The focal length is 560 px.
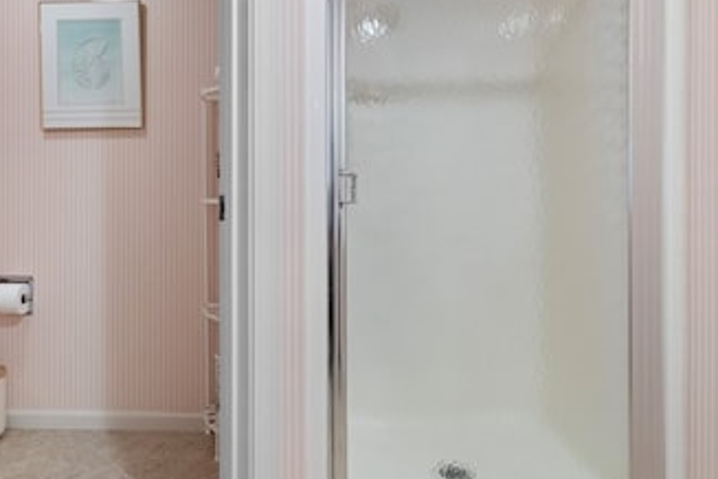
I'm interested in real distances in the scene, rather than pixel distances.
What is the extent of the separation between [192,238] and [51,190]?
65 centimetres

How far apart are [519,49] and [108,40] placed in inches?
65.5

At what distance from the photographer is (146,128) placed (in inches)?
91.1

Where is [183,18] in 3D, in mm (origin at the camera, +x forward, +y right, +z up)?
(2267, -761, 950)

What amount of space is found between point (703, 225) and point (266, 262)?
1024mm

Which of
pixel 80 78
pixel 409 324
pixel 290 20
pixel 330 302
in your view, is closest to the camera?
pixel 290 20

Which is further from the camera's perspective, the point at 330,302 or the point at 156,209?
the point at 156,209

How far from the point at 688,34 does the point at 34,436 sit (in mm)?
2691

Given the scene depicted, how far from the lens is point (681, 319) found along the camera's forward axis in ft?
4.96

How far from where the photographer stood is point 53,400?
2383 millimetres

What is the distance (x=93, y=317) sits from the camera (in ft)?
7.79

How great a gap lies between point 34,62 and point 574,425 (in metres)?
2.44

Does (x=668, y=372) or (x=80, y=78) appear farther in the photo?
(x=80, y=78)

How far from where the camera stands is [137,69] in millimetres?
2249

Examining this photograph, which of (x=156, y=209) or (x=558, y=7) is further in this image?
(x=156, y=209)

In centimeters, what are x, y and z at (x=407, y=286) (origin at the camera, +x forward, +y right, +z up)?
(173, 13, -13)

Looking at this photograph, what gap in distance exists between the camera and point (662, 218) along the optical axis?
150 cm

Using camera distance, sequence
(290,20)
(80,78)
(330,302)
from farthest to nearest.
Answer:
(80,78), (330,302), (290,20)

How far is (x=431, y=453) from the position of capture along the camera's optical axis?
1.72 meters

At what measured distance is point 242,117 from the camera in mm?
1176

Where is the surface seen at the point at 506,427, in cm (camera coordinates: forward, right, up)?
(178, 42, -54)

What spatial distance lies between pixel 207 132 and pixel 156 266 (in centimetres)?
62

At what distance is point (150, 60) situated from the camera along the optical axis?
2.28 m
